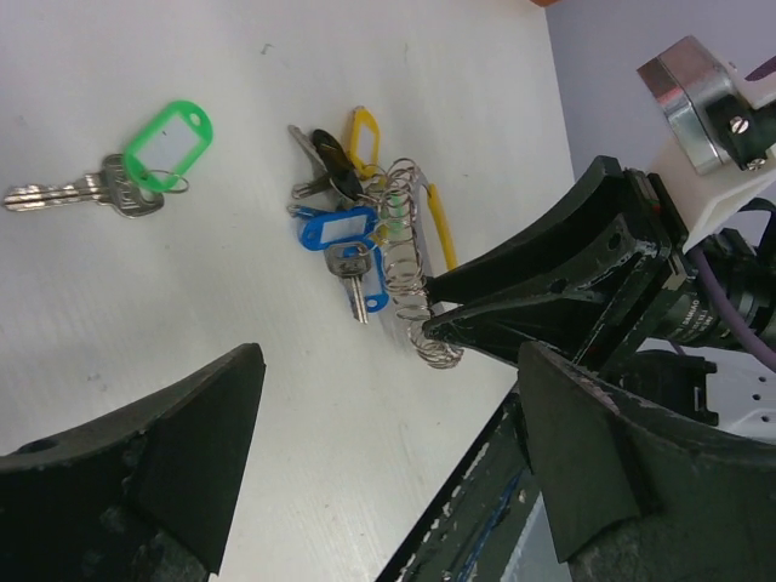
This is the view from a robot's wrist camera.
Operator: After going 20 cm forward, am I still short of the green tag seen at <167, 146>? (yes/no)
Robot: No
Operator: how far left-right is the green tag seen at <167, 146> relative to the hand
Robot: Something like 9.2 cm left.
